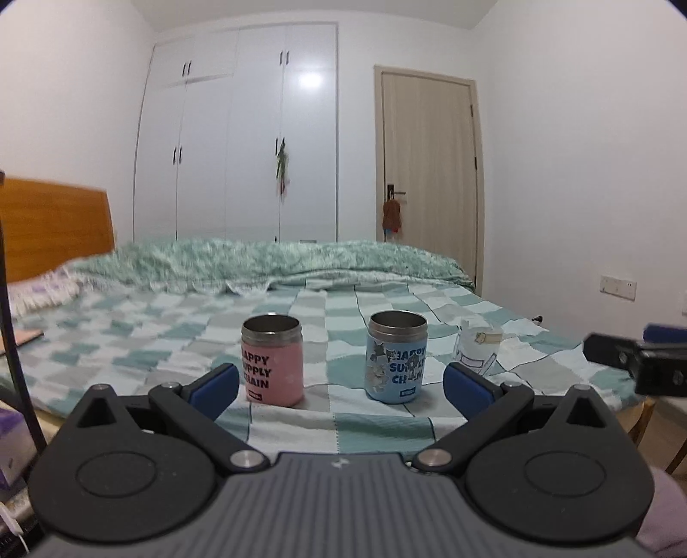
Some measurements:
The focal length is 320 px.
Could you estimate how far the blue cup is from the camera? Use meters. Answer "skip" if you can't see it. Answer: About 0.384 metres
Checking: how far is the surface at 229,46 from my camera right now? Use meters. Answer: About 2.041 metres
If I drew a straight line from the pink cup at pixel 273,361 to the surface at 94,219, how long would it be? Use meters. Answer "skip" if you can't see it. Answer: About 2.049 metres
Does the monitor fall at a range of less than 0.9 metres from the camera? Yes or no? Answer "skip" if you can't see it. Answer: skip
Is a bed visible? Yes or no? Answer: Yes
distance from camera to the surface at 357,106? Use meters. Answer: About 2.228 metres
